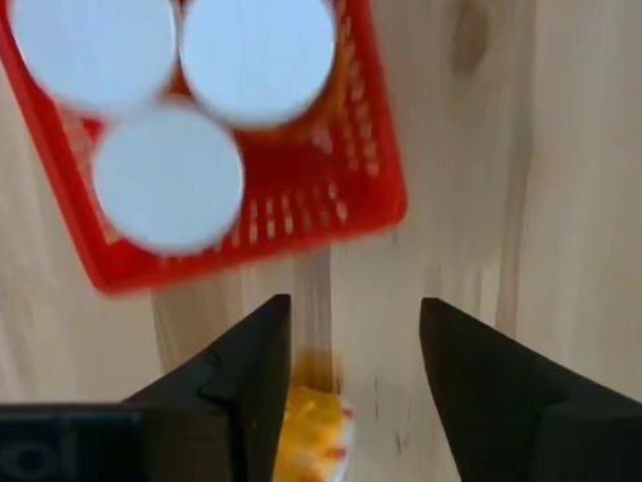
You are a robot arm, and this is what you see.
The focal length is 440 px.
need to line the fingers up with the round white cap @ (95, 44), which way, left or right? Format: JSON
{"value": "left"}
Lateral offset, tool tip to the red basket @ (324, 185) in inches? Format: JSON Positive means right.
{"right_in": -0.4}
Vertical offset of the round white cap @ (95, 44) w.r.t. gripper axis, end-effector frame. (Unit: inches) Format: JSON Positive means down.
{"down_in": -2.6}
How far forward of the tool tip is the red basket, along the tool axis in inches? Format: JSON
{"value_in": 3.5}
